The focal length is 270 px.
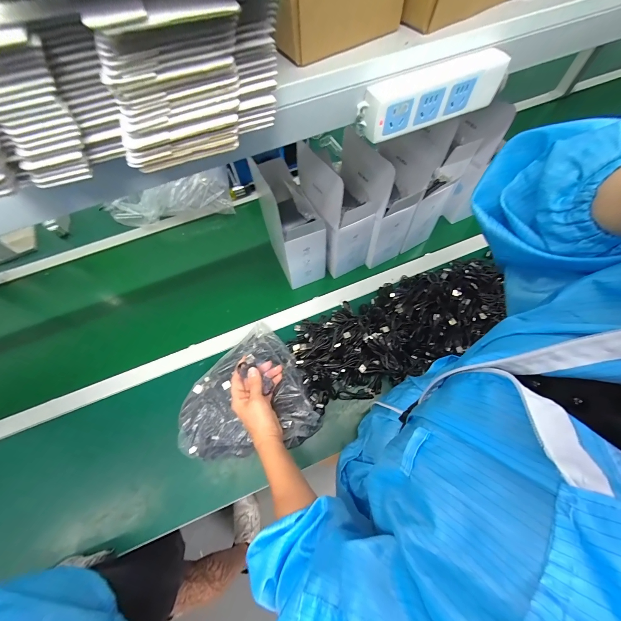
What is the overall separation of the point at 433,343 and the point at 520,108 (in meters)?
1.111

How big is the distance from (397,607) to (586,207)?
11.87 inches

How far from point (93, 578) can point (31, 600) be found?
0.276 ft

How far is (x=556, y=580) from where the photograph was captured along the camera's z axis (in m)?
0.114

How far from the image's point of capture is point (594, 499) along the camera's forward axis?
0.373 ft

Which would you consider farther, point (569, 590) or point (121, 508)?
point (121, 508)

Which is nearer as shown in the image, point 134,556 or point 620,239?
point 620,239

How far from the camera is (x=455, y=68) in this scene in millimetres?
334

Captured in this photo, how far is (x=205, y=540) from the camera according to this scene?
3.177ft

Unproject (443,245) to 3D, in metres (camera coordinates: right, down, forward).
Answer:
(0.373, -0.181, 0.748)

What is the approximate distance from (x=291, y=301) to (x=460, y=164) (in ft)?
1.737

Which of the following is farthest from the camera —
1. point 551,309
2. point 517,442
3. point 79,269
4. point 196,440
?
point 79,269

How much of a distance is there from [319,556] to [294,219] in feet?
1.730

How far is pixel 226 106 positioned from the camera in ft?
0.703

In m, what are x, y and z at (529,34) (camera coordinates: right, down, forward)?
(0.277, -0.349, 0.338)

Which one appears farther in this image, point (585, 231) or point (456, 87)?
point (456, 87)

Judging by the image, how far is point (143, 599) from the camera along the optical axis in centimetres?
48.9

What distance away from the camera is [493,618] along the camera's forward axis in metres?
0.122

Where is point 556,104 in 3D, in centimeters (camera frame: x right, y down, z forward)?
(104.0, -87.2, 113.1)

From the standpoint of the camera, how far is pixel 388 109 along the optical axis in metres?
0.295

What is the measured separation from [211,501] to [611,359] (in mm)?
730

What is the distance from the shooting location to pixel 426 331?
1.888 feet

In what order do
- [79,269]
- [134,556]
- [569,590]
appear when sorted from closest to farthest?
[569,590] < [134,556] < [79,269]
